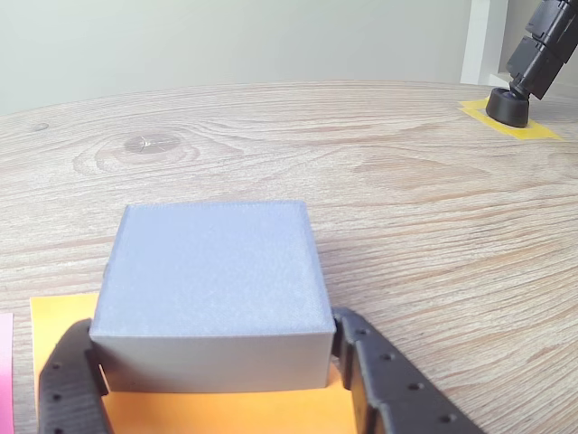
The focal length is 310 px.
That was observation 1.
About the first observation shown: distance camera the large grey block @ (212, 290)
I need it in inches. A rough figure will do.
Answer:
5
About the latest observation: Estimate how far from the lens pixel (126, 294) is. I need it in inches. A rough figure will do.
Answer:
4
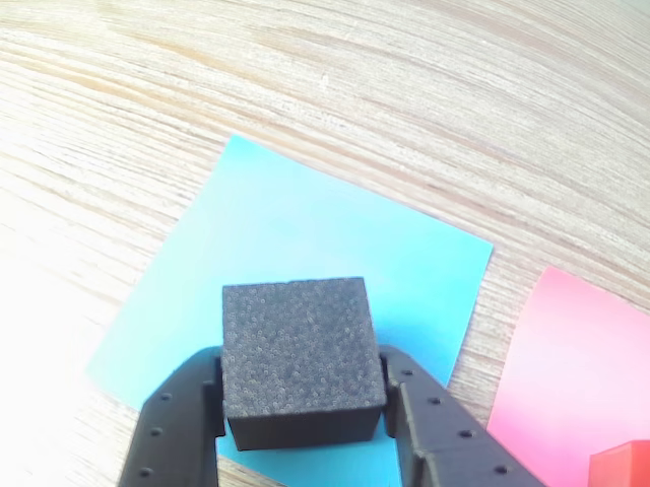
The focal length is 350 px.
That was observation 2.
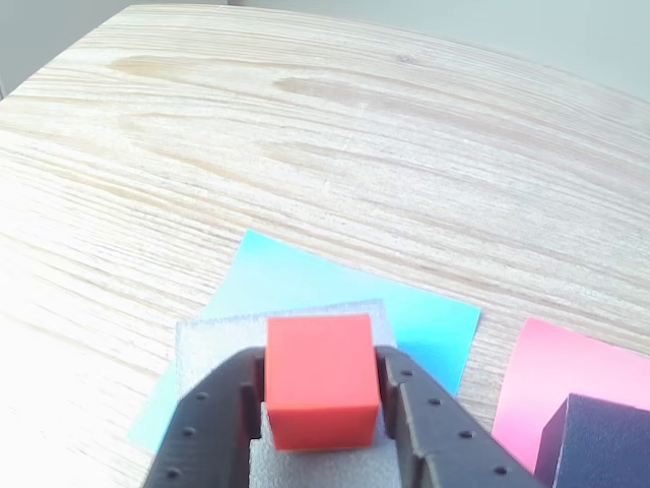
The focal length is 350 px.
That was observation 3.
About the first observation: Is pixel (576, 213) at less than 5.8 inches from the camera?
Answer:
No.
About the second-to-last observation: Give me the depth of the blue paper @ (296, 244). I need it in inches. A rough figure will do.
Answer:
6
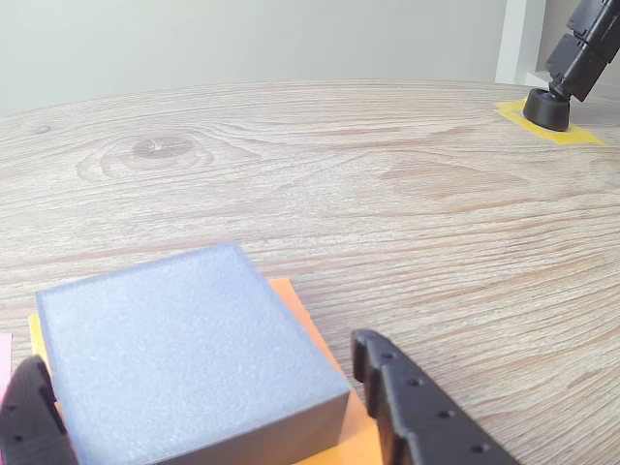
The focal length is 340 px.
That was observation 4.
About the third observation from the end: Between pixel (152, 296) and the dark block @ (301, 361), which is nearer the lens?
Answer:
dark block @ (301, 361)
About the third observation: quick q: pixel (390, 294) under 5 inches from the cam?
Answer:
No.
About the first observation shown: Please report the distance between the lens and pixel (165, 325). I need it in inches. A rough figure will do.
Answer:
4
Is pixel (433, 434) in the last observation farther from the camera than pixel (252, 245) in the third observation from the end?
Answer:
No.
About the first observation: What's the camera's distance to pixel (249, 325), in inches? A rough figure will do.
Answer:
4
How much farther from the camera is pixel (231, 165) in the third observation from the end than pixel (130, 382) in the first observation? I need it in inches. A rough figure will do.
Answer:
2
